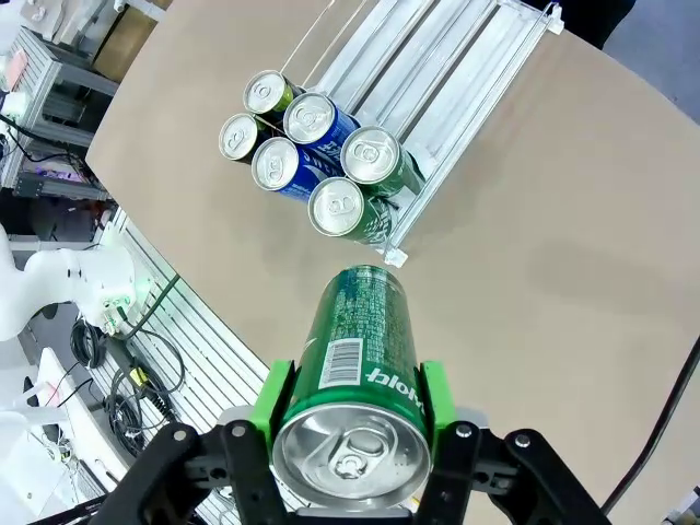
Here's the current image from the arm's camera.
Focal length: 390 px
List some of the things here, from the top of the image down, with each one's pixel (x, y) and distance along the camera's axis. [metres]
1. metal can rack: [430, 73], 0.439 m
2. blue soda can: [312, 120], 0.346 m
3. blue soda can: [280, 165], 0.356 m

